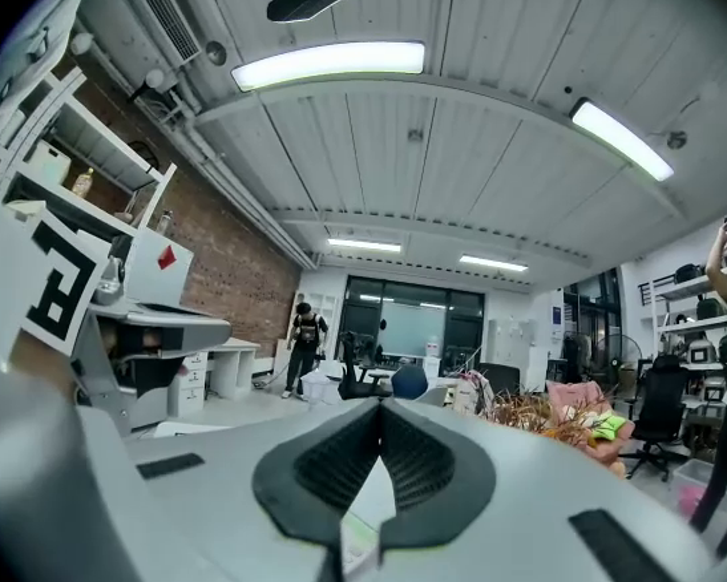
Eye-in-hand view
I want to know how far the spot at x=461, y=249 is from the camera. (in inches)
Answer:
127.6 inches.
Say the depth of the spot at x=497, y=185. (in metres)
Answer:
1.777 metres.
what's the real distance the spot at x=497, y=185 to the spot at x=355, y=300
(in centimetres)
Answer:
347.1 centimetres.
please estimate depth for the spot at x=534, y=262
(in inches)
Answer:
115.2 inches.
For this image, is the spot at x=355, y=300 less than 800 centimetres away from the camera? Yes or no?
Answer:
Yes.
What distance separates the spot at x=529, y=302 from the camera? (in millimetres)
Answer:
3747 millimetres.
